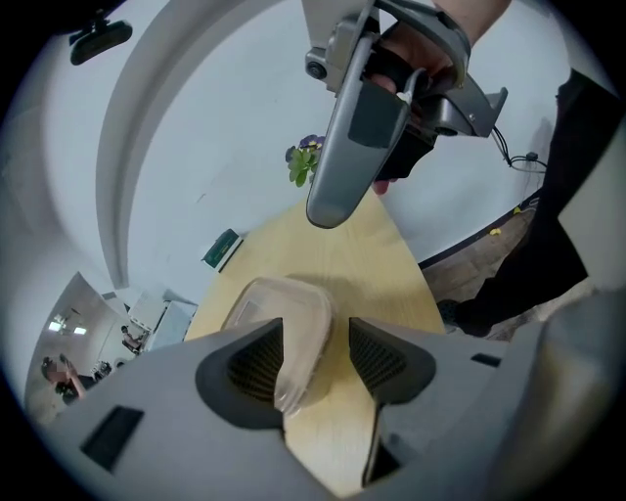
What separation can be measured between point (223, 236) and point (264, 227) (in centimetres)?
16.8

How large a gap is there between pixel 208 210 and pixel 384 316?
0.69 m

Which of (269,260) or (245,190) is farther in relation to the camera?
(245,190)

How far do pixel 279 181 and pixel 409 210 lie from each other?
0.50 m

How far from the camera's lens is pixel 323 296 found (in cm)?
16.2

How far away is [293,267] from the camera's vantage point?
0.25m

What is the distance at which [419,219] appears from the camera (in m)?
0.53

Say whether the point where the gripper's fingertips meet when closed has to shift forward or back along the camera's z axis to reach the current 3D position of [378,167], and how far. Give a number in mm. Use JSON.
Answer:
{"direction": "back", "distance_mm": 48}

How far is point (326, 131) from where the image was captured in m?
0.36

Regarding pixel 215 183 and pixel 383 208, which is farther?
pixel 215 183

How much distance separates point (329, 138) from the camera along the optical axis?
0.06 m

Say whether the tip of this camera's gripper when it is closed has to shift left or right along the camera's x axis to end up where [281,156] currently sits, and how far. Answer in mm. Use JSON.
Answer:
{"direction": "left", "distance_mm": 116}

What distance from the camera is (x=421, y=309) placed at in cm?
10.5

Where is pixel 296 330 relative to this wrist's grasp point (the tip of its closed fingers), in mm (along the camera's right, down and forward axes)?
(-30, 41, 48)

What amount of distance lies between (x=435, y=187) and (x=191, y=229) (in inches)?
42.37

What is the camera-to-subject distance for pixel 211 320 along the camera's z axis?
30.0 cm

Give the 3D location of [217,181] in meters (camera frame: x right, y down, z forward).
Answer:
(-0.360, -0.248, 0.458)

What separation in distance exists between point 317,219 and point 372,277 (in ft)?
0.34

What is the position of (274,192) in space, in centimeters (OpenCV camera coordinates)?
(-14.5, -19.9, 49.1)

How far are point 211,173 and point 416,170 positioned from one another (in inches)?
28.23

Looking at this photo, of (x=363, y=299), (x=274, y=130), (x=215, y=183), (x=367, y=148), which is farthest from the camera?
(x=215, y=183)

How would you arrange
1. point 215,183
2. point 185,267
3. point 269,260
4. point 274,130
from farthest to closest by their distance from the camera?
point 185,267
point 215,183
point 274,130
point 269,260

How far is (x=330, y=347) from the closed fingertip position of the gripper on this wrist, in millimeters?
48

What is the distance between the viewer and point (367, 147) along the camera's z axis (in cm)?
5.6

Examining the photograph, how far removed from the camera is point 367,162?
0.200 ft

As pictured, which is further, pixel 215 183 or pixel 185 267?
pixel 185 267

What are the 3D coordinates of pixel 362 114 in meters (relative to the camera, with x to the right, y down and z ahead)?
(0.020, -0.056, 0.048)
